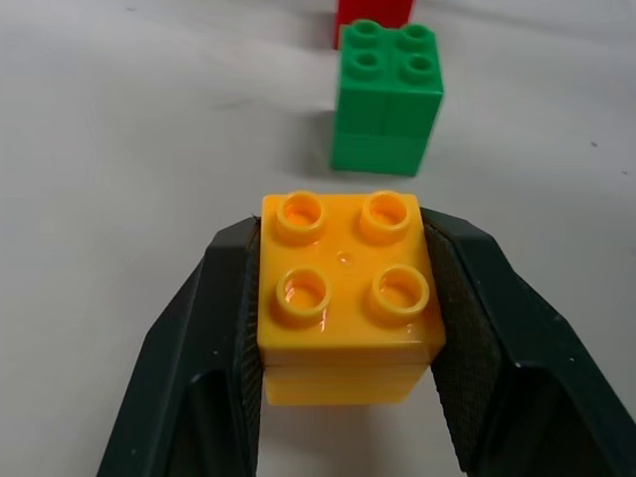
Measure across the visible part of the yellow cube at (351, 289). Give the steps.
Physical span ~ 4.5 cm
Edges: (351, 195), (351, 403)
Span in pixels = 403 - 195 = 208 px
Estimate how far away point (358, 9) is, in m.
0.183
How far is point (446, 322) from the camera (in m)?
0.077
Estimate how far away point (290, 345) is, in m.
0.075
